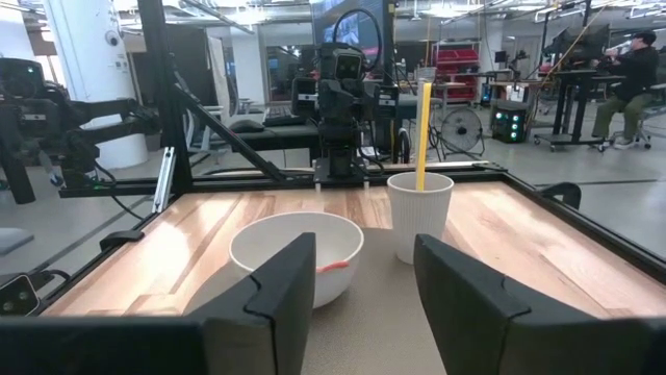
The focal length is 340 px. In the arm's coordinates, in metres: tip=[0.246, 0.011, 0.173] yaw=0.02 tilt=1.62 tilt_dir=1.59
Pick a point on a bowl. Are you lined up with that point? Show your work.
Bowl: at (262, 239)
Where the gripper would land, going straight down: below the image
Error right in the image ≈ -0.103 m
Error up in the image ≈ 0.282 m
Image right, in the arm's axes = (cos(yaw), sin(yaw)) = (cos(0.02), sin(0.02)) = (1.000, 0.020)
Image up, in the arm's axes = (-sin(yaw), cos(yaw)) = (-0.020, 1.000)
Move = error right × image right + error up × image up = -0.103 × (1.000, 0.020) + 0.282 × (-0.020, 1.000) = (-0.109, 0.280) m
New position = tip + move = (0.246, 0.011) + (-0.109, 0.280) = (0.137, 0.291) m
Distance to move = √((-0.109)² + 0.280²) = 0.300 m
Lined up (within 0.02 m)? 0.300 ≥ 0.02, so no
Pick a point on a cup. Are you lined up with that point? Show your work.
Cup: at (419, 207)
Where the gripper would land, going straight down: below the image
Error right in the image ≈ 0.089 m
Error up in the image ≈ 0.279 m
Image right, in the arm's axes = (cos(yaw), sin(yaw)) = (cos(0.02), sin(0.02)) = (1.000, 0.020)
Image up, in the arm's axes = (-sin(yaw), cos(yaw)) = (-0.020, 1.000)
Move = error right × image right + error up × image up = 0.089 × (1.000, 0.020) + 0.279 × (-0.020, 1.000) = (0.083, 0.281) m
New position = tip + move = (0.246, 0.011) + (0.083, 0.281) = (0.329, 0.292) m
Distance to move = √(0.083² + 0.281²) = 0.293 m
Lined up (within 0.02 m)? 0.293 ≥ 0.02, so no
